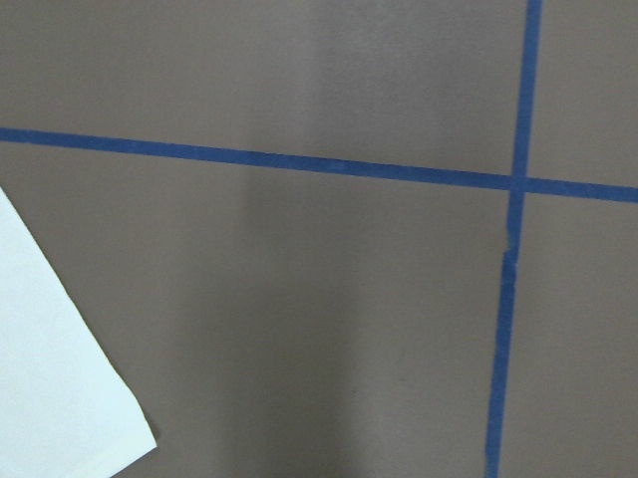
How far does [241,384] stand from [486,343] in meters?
0.17

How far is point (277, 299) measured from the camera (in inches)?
12.48

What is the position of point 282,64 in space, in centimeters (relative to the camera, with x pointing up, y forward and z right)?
(12.2, 32.3, -2.6)

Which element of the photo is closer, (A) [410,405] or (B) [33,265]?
(A) [410,405]

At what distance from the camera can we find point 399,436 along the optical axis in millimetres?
308

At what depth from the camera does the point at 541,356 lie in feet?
0.99

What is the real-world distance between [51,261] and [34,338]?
0.06m

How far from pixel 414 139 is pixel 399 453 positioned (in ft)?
0.69

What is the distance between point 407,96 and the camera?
0.32 metres

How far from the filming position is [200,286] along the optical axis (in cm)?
32.1

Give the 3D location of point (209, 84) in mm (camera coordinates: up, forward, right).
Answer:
(109, 326, -78)

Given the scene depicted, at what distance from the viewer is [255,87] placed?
32.4 cm

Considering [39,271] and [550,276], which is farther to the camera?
[39,271]

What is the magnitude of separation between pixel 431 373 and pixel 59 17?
0.37 meters

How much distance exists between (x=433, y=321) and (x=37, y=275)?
0.28m

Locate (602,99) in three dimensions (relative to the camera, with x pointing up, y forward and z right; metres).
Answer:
(0.092, 0.303, 0.186)

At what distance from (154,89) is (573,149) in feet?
0.96

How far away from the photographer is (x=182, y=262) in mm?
323

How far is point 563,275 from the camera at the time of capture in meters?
0.30

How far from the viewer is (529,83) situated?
30.9 cm
